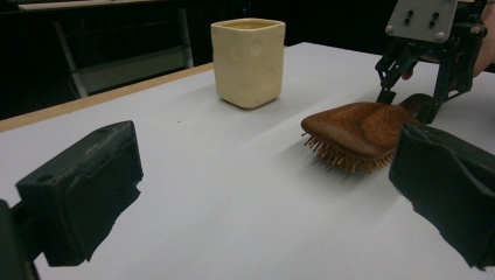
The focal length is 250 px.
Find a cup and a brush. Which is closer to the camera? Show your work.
Cup: at (248, 55), depth: about 31.8 cm
Brush: at (362, 127), depth: about 24.6 cm
Compare the depths: 24.6 < 31.8
Closer to the camera: brush
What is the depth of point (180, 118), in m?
0.355
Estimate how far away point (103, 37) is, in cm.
158.0
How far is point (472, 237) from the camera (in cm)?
5.9
